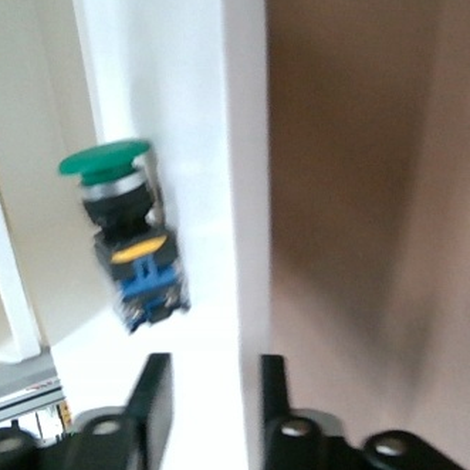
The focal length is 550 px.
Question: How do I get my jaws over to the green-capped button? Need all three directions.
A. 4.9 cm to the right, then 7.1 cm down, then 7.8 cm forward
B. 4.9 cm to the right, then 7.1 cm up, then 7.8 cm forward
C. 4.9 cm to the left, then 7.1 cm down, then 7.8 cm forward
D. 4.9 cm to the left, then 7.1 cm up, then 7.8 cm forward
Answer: D. 4.9 cm to the left, then 7.1 cm up, then 7.8 cm forward

